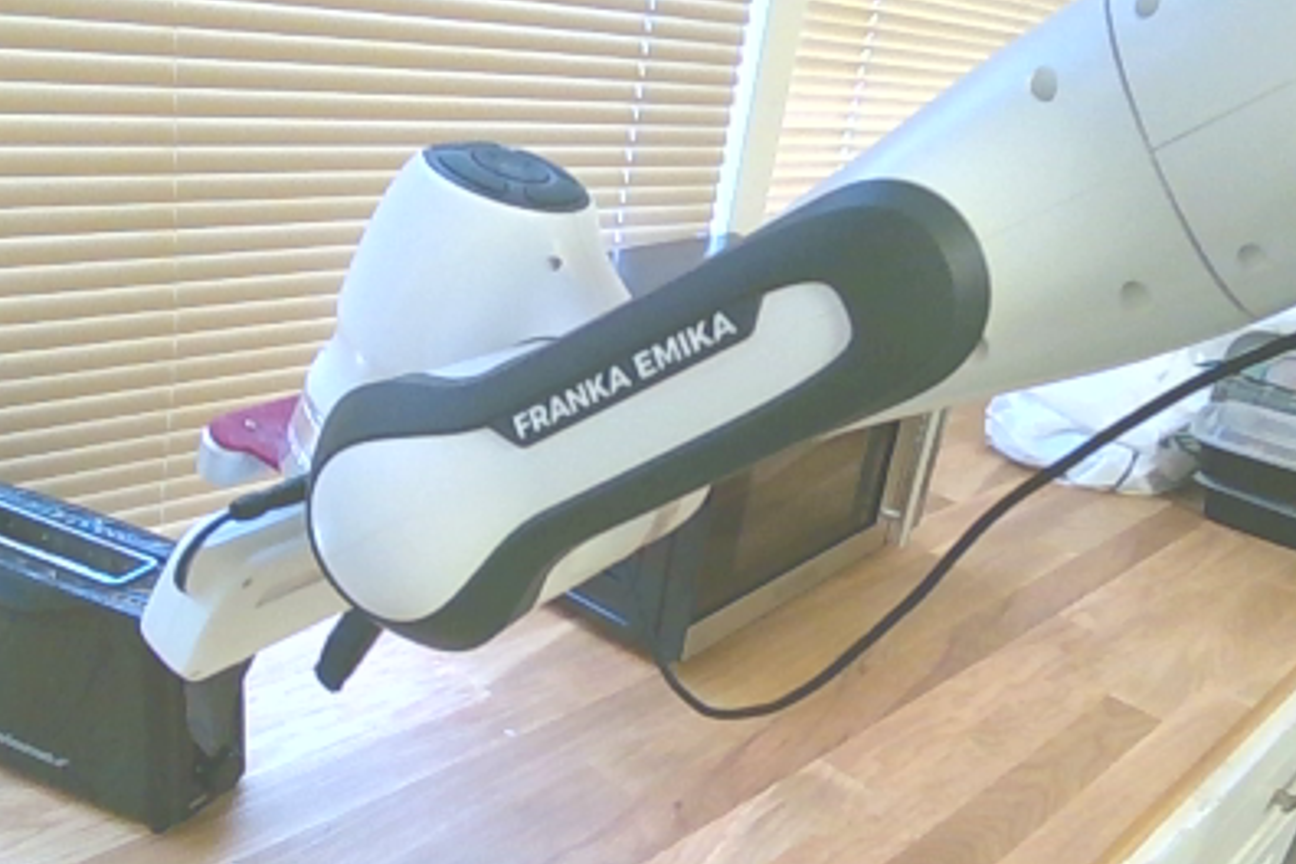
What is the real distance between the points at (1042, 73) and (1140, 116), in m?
0.029
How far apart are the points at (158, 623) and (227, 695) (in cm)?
7.9
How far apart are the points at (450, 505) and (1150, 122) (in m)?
0.235
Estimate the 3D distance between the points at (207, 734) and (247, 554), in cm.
15.8
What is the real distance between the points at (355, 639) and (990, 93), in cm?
47.5
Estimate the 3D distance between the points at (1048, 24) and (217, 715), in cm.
49.1
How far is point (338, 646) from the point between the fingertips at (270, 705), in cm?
4.8
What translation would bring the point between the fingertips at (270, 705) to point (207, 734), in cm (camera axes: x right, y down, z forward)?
-1.8, 0.9, -4.8
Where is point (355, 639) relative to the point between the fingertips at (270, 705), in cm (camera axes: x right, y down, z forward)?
4.5, -3.5, 0.6
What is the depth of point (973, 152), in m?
0.361
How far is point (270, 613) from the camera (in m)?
0.597
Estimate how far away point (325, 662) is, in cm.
74.2
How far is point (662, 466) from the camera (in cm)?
39.5
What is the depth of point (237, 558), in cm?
55.2
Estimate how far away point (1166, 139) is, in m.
0.339
